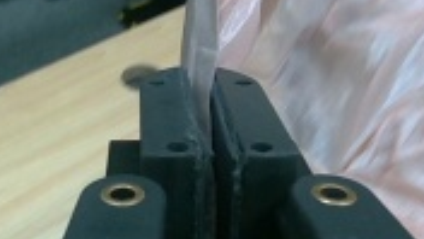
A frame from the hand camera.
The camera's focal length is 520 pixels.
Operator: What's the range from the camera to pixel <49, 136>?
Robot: Roughly 19.7 inches.
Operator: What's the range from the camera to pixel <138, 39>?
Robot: Roughly 25.3 inches.
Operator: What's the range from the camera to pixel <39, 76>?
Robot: Roughly 22.4 inches.
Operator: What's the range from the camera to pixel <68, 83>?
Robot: Roughly 22.2 inches.
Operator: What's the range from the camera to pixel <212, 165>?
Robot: Roughly 3.7 inches.
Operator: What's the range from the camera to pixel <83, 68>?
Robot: Roughly 23.1 inches.
